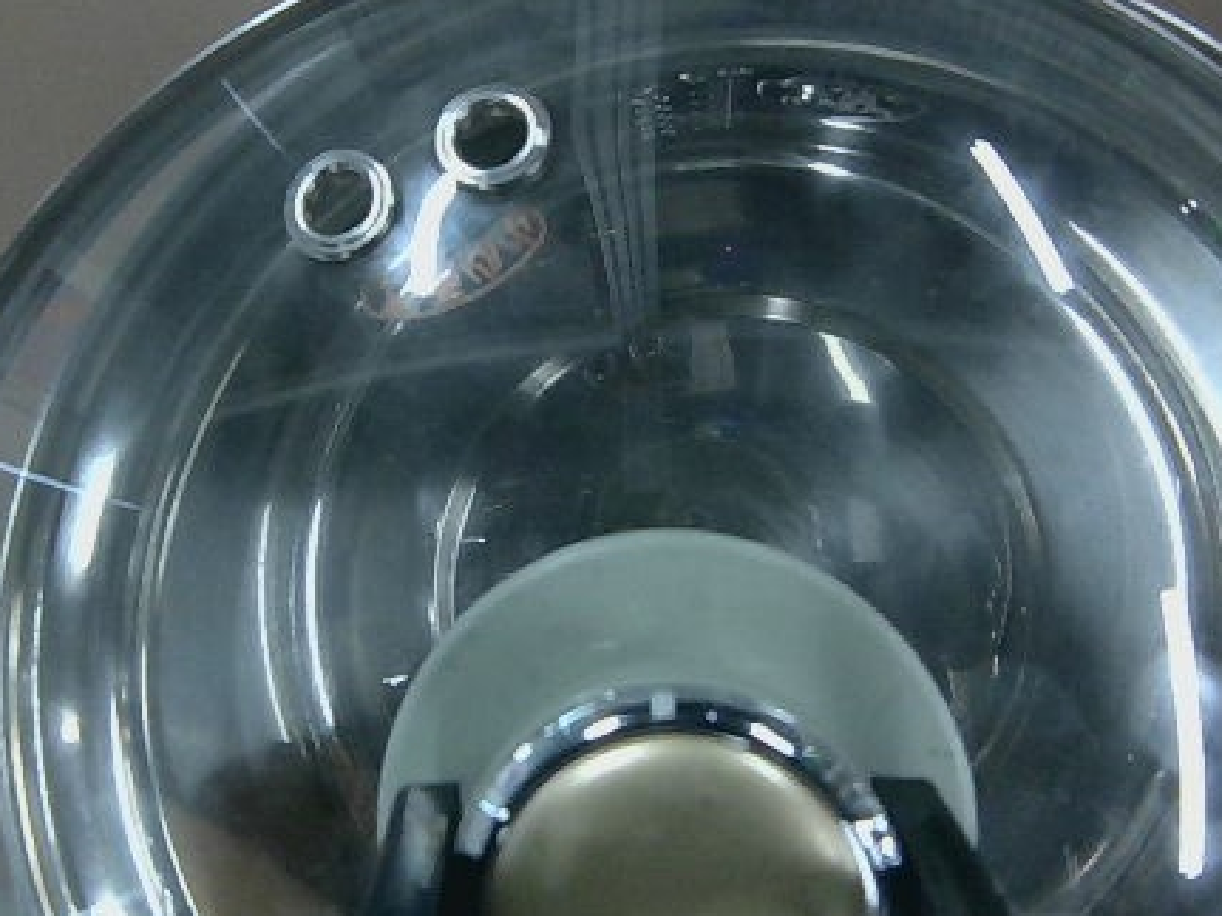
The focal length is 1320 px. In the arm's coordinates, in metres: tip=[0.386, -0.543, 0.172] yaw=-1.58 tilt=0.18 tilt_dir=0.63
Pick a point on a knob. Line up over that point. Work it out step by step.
Knob: at (676, 894)
Where the gripper would land: (661, 854)
Offset right in the image: about 0.003 m
Offset up in the image: about 0.004 m
Image right, in the arm's axes = (cos(yaw), sin(yaw)) = (cos(-1.58), sin(-1.58)) = (-0.009, -1.000)
Image up, in the arm's axes = (-sin(yaw), cos(yaw)) = (1.000, -0.009)
Move = offset right * image right + offset up * image up = 0.003 * (-0.009, -1.000) + 0.004 * (1.000, -0.009) = (0.004, -0.003) m
New position = tip + move = (0.386, -0.543) + (0.004, -0.003) = (0.390, -0.546) m
Distance to move = sqrt(0.004^2 + (-0.003)^2) = 0.005 m
Already lined up (within 0.02 m)? 0.005 < 0.02, so yes
